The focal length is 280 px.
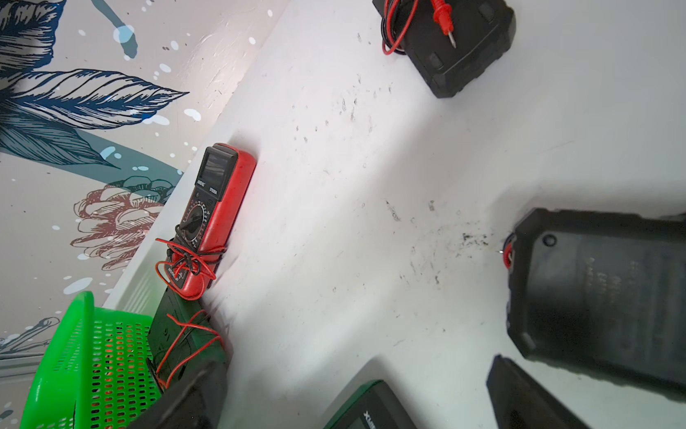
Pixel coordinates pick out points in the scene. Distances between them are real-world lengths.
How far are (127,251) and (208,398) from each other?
27.97 inches

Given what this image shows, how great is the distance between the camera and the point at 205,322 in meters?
0.342

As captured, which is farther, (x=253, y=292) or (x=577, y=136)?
(x=253, y=292)

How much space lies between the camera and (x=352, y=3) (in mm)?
322

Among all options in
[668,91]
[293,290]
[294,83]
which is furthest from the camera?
[294,83]

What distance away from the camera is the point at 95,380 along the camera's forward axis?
323 millimetres

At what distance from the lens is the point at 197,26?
17.44 inches

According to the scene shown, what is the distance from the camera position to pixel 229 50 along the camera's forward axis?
477mm

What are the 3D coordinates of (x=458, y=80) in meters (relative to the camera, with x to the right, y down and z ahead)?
(0.086, -0.092, 0.200)

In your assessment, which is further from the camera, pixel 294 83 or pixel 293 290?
pixel 294 83

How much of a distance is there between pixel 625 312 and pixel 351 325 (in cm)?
17.1

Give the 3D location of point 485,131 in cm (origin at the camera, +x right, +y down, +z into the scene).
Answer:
(10.3, -5.6, 19.5)

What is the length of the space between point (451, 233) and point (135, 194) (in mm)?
625

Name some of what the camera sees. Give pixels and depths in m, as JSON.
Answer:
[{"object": "green basket", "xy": [82, 354], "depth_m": 0.328}, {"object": "black case", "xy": [623, 311], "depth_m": 0.103}]

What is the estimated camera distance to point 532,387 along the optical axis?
0.240 feet

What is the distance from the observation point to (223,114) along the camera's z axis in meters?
0.477

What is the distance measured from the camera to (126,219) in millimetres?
599

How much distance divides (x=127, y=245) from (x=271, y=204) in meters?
0.501
